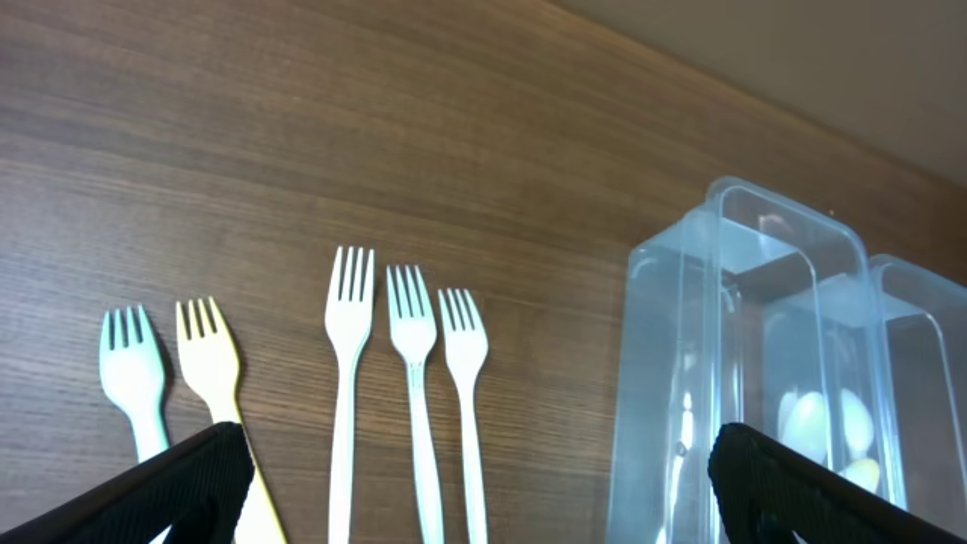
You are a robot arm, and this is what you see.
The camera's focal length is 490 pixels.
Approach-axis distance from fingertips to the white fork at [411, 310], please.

Still 19.0 centimetres.

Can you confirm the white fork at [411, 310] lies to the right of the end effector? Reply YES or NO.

NO

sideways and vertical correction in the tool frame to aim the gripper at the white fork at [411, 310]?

Move the gripper 4.4 centimetres to the left and 8.1 centimetres down.

